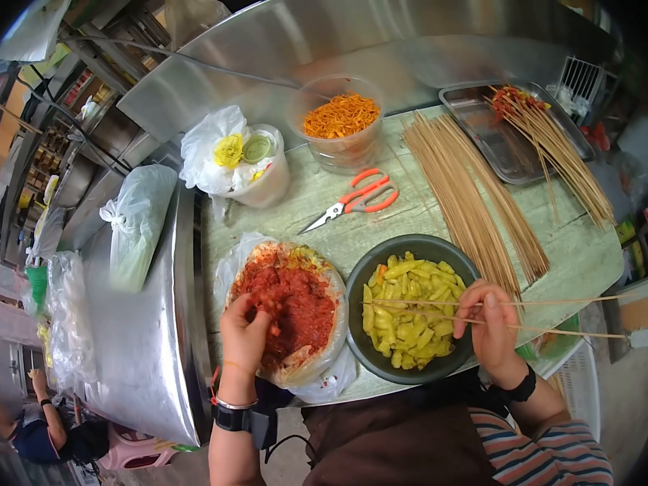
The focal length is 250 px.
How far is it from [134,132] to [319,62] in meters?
0.46

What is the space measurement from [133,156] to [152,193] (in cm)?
13.3

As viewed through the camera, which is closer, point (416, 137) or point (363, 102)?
point (363, 102)

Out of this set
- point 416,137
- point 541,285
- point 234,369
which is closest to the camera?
point 234,369

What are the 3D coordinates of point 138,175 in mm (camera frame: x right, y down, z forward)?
(-372, -144, 387)

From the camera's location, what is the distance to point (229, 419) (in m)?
0.25

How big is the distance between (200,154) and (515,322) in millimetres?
554

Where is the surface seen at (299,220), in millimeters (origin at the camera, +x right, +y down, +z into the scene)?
(-49, -44, 488)

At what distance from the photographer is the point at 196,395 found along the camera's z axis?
0.33 m

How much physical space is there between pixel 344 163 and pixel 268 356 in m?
0.39

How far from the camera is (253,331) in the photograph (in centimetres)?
30.3

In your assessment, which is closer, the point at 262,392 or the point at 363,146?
the point at 262,392

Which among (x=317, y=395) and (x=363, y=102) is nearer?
(x=317, y=395)

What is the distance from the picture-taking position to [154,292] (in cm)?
39.1

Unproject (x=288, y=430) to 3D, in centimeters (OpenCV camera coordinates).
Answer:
(-14.6, 80.0, 84.1)

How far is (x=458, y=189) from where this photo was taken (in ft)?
1.36

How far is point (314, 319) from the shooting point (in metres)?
0.37

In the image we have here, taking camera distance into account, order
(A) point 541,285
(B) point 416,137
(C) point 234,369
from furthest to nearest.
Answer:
1. (B) point 416,137
2. (A) point 541,285
3. (C) point 234,369

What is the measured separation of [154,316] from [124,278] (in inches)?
4.21

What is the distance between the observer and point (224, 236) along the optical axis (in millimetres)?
536

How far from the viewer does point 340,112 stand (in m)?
0.41

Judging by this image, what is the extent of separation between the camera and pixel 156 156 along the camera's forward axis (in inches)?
18.46

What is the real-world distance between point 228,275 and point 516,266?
0.54 meters
